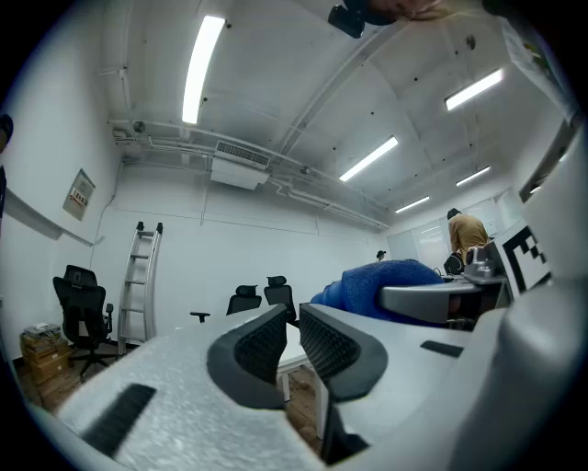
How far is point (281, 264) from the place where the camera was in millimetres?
2711

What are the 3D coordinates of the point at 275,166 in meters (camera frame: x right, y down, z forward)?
(-0.372, -1.346, 2.589)

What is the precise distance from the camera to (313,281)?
3006 millimetres

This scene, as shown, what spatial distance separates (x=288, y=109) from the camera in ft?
5.649

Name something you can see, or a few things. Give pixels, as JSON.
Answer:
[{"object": "blue cloth", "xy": [380, 281]}]

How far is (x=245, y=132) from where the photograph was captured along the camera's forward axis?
2020 millimetres

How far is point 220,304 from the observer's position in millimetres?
1898

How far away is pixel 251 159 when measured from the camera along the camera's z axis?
2111mm

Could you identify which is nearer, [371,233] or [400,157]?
[400,157]

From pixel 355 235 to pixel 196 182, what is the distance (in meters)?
4.579

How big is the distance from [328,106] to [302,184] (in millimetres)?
1707

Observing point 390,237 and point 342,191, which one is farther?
point 390,237

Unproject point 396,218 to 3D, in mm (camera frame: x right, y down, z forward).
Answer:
(4176, -613, 4881)

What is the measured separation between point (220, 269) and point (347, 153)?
123.39 inches

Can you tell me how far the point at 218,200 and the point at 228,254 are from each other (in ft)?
3.408

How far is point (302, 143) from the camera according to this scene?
2.227 m

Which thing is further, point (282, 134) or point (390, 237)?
point (390, 237)

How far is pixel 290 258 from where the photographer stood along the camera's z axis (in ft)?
9.396
